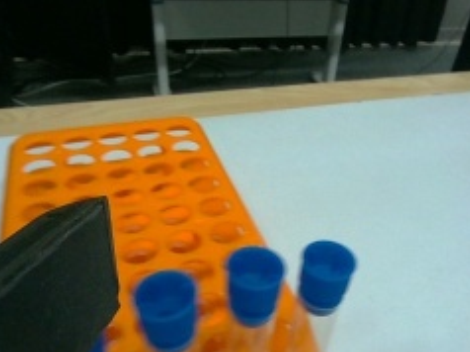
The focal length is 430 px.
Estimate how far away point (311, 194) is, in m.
0.343
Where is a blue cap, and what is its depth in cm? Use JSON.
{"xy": [253, 265], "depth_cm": 11.9}
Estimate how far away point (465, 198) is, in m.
0.359
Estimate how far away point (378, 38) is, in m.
2.458
